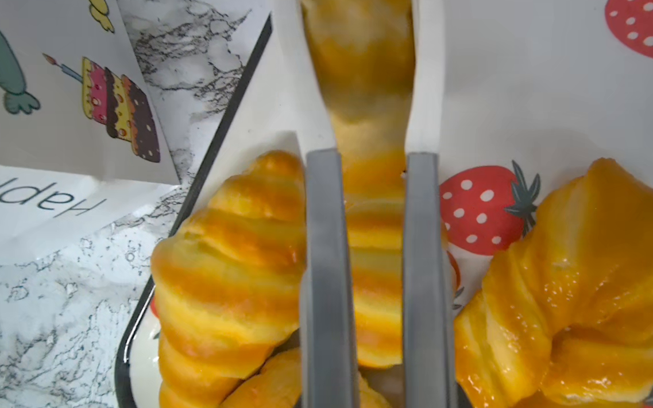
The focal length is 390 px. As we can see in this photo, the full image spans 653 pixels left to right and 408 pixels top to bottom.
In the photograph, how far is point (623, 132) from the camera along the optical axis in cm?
17.9

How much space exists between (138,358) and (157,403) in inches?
1.05

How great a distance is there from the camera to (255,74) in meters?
0.227

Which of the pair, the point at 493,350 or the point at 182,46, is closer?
the point at 493,350

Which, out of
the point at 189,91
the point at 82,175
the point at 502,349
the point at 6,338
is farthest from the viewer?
the point at 6,338

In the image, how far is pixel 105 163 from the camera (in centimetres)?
20.8

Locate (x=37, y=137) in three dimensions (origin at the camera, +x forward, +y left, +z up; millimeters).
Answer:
(176, 114, 26)

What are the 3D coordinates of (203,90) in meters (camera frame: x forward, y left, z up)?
(0.255, 0.074, 0.067)

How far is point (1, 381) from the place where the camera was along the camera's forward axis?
0.296 meters

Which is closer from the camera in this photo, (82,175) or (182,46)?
(82,175)

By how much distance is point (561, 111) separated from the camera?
188 mm

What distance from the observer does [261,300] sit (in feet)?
0.639

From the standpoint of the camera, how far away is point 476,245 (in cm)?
20.2

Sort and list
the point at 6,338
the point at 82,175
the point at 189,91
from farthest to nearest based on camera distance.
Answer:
the point at 6,338, the point at 189,91, the point at 82,175

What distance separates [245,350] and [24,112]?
0.132m

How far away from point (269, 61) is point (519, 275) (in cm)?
17.2

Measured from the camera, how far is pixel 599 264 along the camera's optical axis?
0.151 metres

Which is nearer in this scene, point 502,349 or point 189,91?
point 502,349

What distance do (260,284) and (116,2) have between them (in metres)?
0.208

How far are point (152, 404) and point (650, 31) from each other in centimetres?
33.7

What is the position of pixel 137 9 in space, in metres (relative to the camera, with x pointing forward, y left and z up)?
(0.270, 0.120, 0.120)

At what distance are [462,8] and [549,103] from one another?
69mm

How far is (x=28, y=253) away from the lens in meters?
0.265
